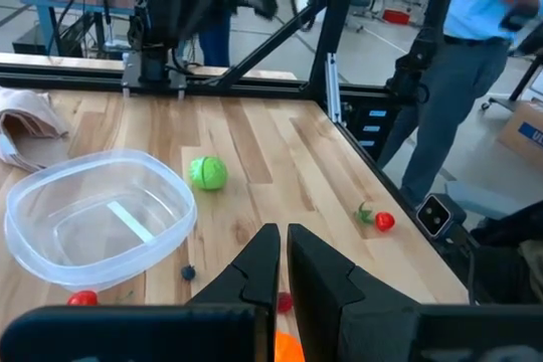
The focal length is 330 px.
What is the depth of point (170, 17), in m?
0.604
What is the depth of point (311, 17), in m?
0.659
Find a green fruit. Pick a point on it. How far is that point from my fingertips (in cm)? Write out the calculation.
Where the fingertips would meet: pixel (289, 241), depth ≈ 11.0 cm
Green fruit: pixel (208, 170), depth ≈ 44.1 cm
Forward = object depth − fingertip depth = 44.1 − 11.0 = 33.1 cm
Right of the fingertips ≈ -7.8 cm
Down from the fingertips ≈ -3.8 cm
Distance = √(forward² + right² + down²) = √(33.1² + (-7.8)² + (-3.8)²) = 34.2 cm
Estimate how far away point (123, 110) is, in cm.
61.1
